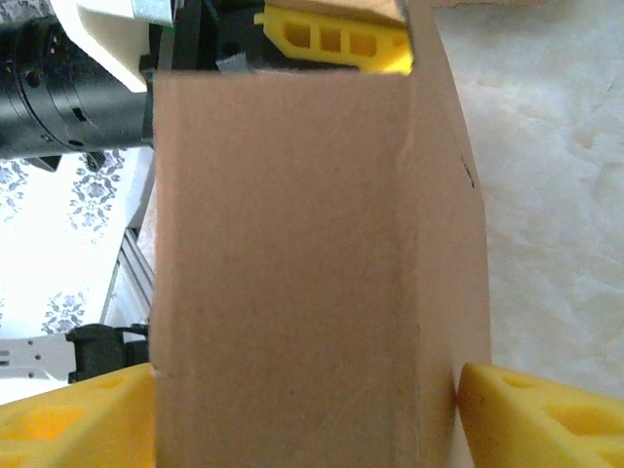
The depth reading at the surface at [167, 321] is 0.067 m.
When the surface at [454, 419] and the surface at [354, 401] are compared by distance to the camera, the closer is the surface at [354, 401].
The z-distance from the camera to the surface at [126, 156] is 0.679 m.
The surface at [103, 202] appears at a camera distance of 0.693 m.
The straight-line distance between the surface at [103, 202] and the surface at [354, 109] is 0.738 m.
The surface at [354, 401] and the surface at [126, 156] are 0.723 m apart.
